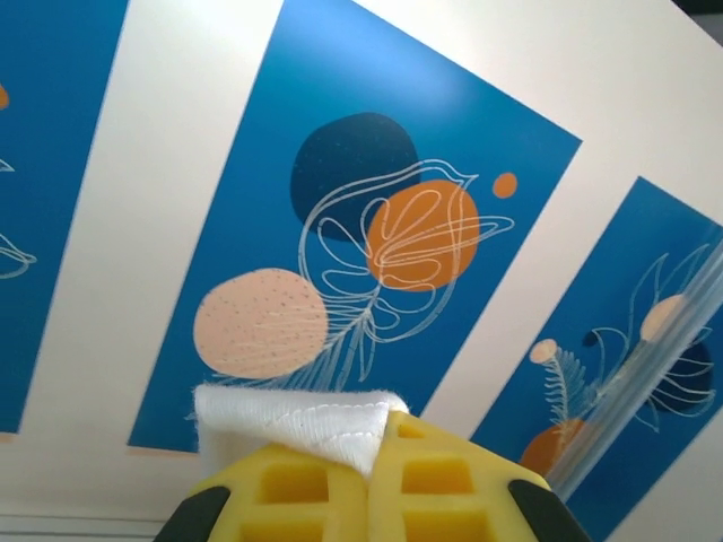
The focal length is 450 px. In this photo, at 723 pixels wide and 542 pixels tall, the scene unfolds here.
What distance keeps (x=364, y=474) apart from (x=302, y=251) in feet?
1.614

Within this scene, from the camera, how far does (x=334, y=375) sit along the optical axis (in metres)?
0.647

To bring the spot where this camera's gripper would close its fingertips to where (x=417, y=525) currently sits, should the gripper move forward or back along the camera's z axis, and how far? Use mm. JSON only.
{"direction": "back", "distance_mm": 35}

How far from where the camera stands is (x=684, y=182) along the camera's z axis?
0.673 m

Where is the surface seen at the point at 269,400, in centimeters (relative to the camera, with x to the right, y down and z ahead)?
(-1.6, 2.2, 7.7)

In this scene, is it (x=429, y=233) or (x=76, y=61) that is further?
(x=429, y=233)

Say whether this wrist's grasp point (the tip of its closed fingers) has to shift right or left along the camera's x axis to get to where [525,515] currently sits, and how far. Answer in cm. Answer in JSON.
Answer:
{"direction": "right", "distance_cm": 1.9}

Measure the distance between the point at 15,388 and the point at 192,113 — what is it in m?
0.392

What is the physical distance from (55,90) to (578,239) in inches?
26.53

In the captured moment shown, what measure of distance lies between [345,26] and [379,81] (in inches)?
2.58

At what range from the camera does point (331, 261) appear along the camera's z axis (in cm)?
56.6

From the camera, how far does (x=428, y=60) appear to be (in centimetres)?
49.1

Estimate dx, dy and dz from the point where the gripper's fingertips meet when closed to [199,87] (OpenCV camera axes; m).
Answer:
(-0.165, -0.218, 0.349)

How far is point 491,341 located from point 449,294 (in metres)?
0.130

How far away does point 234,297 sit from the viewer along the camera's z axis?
0.550 metres

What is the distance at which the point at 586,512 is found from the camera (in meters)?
0.859

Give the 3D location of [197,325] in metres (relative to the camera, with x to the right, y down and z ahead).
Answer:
(-0.206, 0.069, 0.553)

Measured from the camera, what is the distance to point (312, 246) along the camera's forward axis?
1.804ft

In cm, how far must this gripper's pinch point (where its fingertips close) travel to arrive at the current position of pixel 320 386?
57.4

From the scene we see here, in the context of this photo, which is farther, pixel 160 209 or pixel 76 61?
pixel 160 209

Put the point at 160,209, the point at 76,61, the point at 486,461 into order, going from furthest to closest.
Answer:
the point at 160,209 → the point at 76,61 → the point at 486,461

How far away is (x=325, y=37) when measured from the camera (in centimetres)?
45.4

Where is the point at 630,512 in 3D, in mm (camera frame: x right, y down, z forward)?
(485, 436, 793)

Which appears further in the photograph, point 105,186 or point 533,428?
point 533,428

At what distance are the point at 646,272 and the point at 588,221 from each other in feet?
0.593

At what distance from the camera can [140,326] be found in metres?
0.533

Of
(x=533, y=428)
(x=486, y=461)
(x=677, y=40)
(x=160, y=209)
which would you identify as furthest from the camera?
(x=533, y=428)
